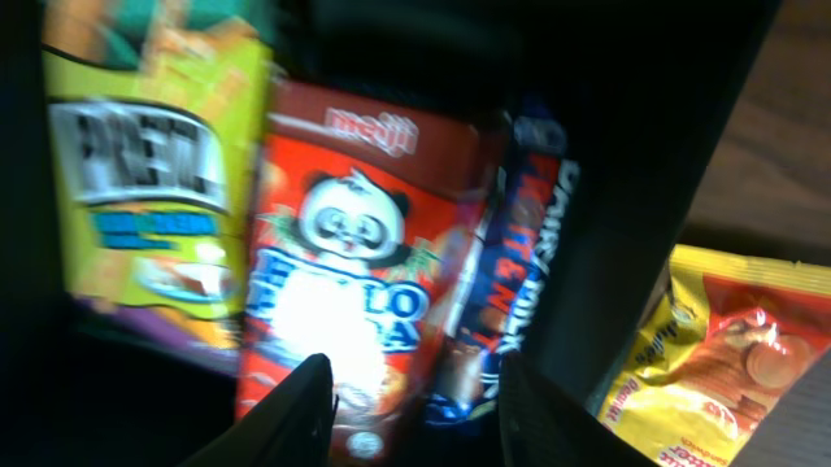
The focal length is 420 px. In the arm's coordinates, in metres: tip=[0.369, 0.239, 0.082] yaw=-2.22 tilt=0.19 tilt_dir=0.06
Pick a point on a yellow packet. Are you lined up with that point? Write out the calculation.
Yellow packet: pixel (727, 363)
Spot straight below the gripper: (428, 304)
Offset right in the image ≈ 0.108 m
Offset up in the image ≈ -0.028 m
Image right, in the arm's axes = (cos(yaw), sin(yaw)) = (cos(-2.22), sin(-2.22)) = (-0.605, -0.797)
Image up, in the arm's axes = (-sin(yaw), cos(yaw)) = (0.797, -0.605)
Move = offset right * image right + offset up * image up = 0.108 * (-0.605, -0.797) + (-0.028) * (0.797, -0.605) = (-0.088, -0.069) m
Target = tip + move = (0.369, 0.239) + (-0.088, -0.069) = (0.281, 0.170) m
Distance to move = sqrt((-0.088)^2 + (-0.069)^2) = 0.112 m
Lined up (within 0.02 m)? 0.112 >= 0.02, so no
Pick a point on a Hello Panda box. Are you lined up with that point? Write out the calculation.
Hello Panda box: pixel (344, 273)
Spot straight below the gripper: (428, 304)
Offset right in the image ≈ -0.026 m
Offset up in the image ≈ 0.010 m
Image right, in the arm's axes = (cos(yaw), sin(yaw)) = (cos(-2.22), sin(-2.22)) = (-0.605, -0.797)
Image up, in the arm's axes = (-sin(yaw), cos(yaw)) = (0.797, -0.605)
Move = offset right * image right + offset up * image up = -0.026 * (-0.605, -0.797) + 0.010 * (0.797, -0.605) = (0.024, 0.015) m
Target = tip + move = (0.369, 0.239) + (0.024, 0.015) = (0.393, 0.254) m
Distance to move = sqrt(0.024^2 + 0.015^2) = 0.028 m
Lined up (within 0.02 m)? 0.028 >= 0.02, so no
